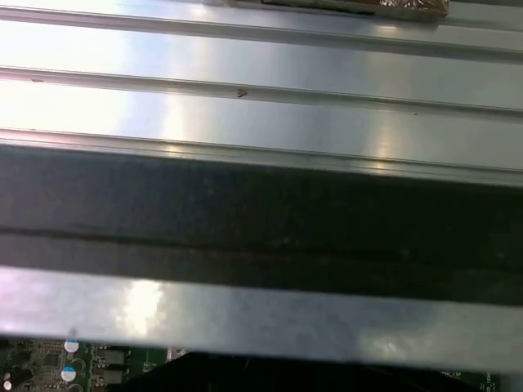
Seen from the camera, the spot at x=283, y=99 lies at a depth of 8.4 in.
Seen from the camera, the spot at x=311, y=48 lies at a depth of 8.3 in.
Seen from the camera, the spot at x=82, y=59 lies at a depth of 8.2 in.
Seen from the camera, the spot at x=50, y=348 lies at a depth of 7.0 in.
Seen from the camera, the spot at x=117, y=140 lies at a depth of 8.3 in.
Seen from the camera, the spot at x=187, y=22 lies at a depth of 8.3 in.
